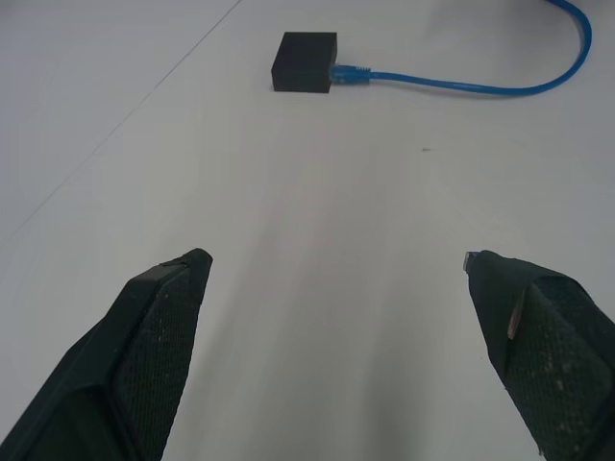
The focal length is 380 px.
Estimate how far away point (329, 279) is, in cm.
19.0
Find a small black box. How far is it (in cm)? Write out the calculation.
Location: (306, 53)
Edges: (275, 60), (333, 63)
Apparent size = √((333 − 275)² + (63 − 60)²) = 58 px
Real size ≈ 4.3 cm
Distance = focal length × real size ÷ apparent size = 380 × 4.3 ÷ 58 = 28.2 cm
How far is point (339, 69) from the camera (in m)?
0.270
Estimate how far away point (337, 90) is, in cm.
27.0
